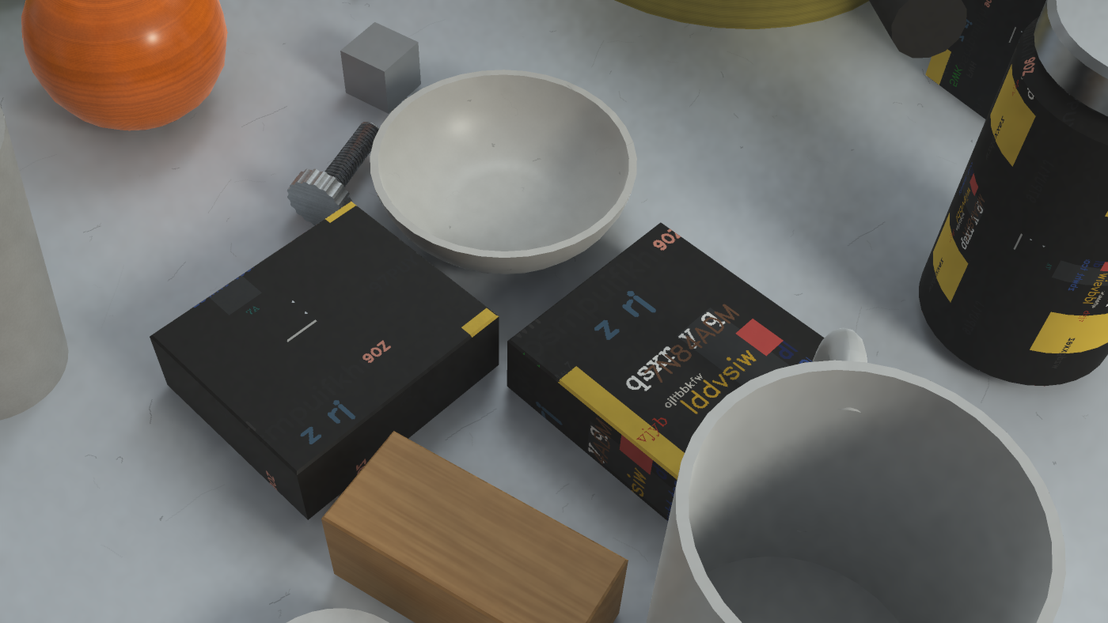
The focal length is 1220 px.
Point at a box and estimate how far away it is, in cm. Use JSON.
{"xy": [328, 354], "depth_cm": 40.1}
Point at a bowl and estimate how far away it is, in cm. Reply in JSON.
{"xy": [503, 170], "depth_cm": 49.3}
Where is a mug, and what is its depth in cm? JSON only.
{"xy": [856, 506], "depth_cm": 35.6}
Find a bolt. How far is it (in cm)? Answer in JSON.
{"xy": [328, 185], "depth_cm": 45.8}
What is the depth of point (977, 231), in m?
0.404
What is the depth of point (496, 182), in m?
0.488
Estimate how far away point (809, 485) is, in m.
0.354
